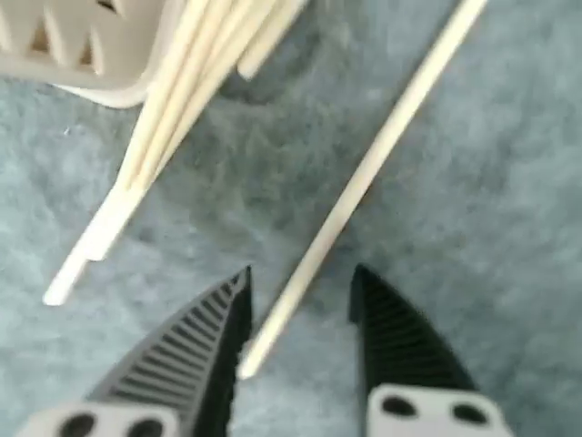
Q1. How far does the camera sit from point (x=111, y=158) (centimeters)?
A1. 12.7 centimeters

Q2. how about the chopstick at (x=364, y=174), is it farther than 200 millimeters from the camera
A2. no

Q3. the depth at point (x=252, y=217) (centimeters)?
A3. 12.8 centimeters

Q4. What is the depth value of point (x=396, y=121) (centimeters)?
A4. 11.3 centimeters

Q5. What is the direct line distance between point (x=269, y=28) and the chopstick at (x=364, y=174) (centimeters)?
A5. 4.7 centimeters

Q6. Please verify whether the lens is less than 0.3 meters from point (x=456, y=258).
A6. yes

